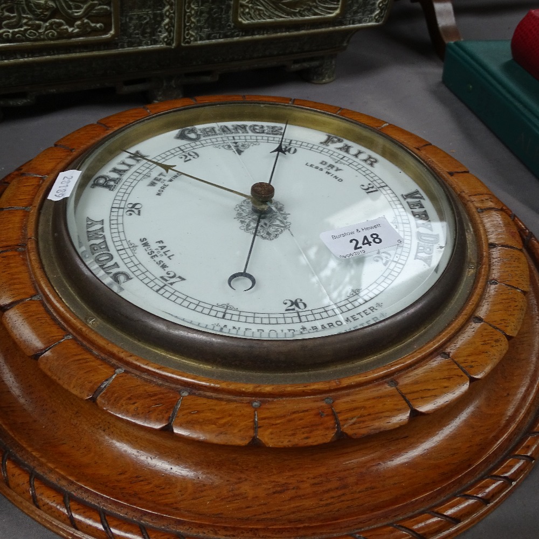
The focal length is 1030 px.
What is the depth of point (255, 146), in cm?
59.6
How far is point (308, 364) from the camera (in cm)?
46.6
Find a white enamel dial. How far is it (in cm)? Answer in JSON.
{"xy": [285, 251], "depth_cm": 52.2}
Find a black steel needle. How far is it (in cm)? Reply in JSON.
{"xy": [260, 213], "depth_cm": 54.5}
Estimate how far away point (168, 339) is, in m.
0.47
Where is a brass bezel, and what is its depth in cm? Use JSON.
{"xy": [236, 350], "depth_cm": 46.1}
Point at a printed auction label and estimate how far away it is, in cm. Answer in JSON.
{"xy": [361, 238], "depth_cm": 53.0}
